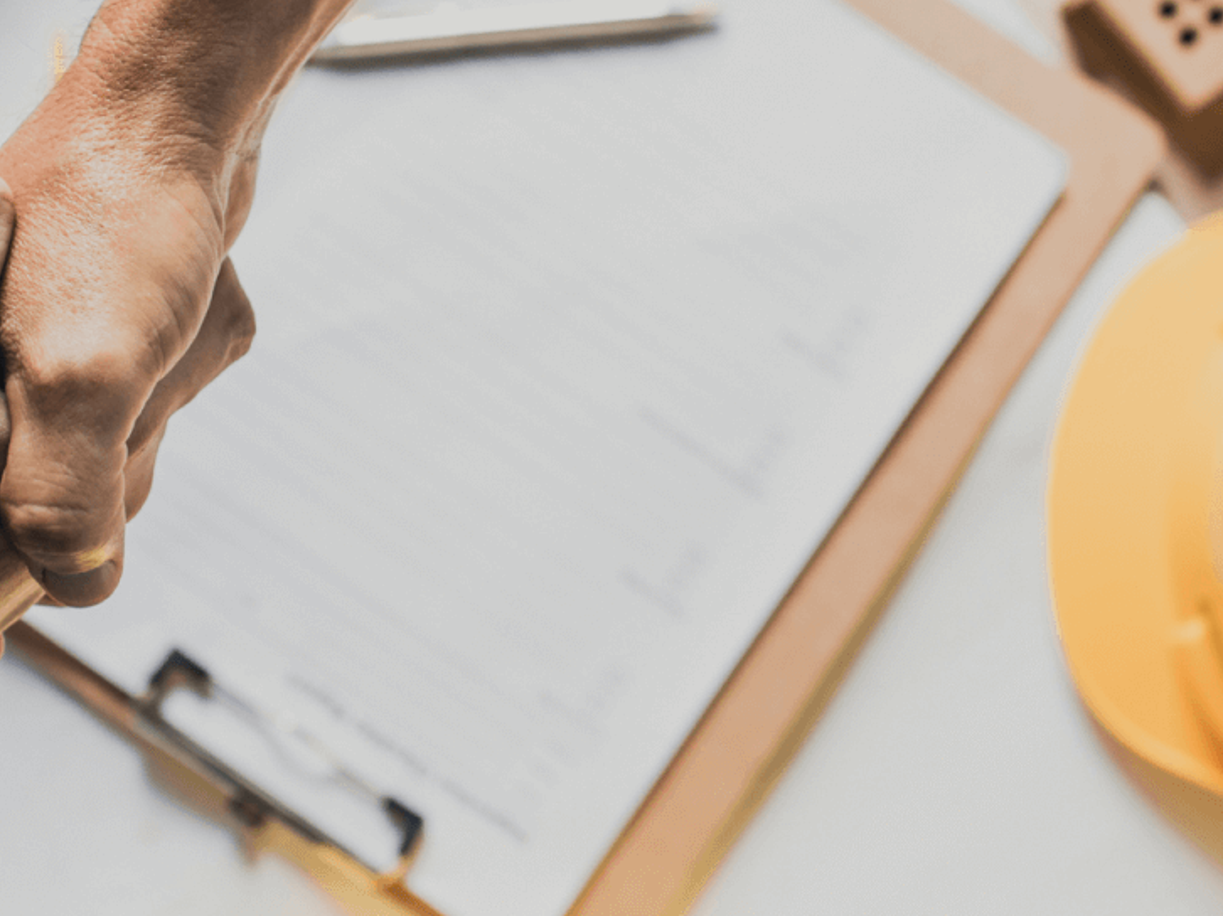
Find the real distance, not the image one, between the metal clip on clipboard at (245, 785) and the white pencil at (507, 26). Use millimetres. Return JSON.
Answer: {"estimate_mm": 235}
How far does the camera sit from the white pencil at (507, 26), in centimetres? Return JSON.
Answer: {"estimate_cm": 45.8}
